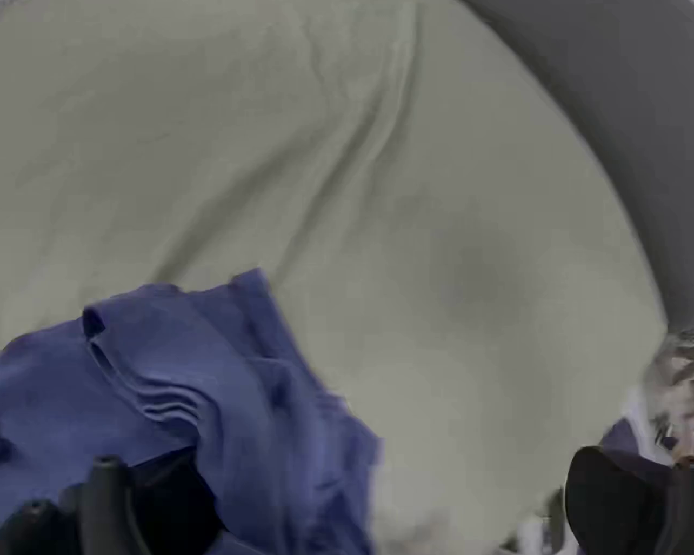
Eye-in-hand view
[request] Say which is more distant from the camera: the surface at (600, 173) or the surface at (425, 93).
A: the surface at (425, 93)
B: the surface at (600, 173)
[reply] B: the surface at (600, 173)
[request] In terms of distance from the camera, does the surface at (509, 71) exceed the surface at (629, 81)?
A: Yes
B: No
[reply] A: Yes
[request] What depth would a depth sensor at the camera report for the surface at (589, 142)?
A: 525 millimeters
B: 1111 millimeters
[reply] A: 525 millimeters
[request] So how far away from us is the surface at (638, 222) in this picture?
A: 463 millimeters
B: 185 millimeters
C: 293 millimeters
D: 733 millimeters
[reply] A: 463 millimeters
